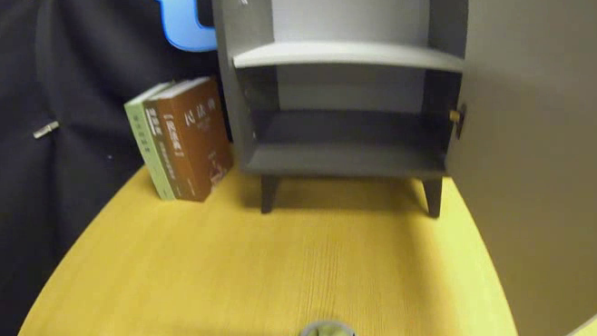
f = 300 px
Depth comparison between the spot at pixel (489, 182) and the tabletop at (282, 269): which is farther? Answer in JSON. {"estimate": "tabletop at (282, 269)"}
Work out how far the spot at pixel (464, 289) is from the camera's viewpoint. I need it in m. Answer in JSON. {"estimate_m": 0.349}
Which is the more distant of the spot at pixel (277, 299) and the spot at pixel (325, 236)? Answer in JSON. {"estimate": "spot at pixel (325, 236)"}
Which is the far one, the spot at pixel (277, 49) or the spot at pixel (358, 302)? Answer in JSON. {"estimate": "spot at pixel (277, 49)"}
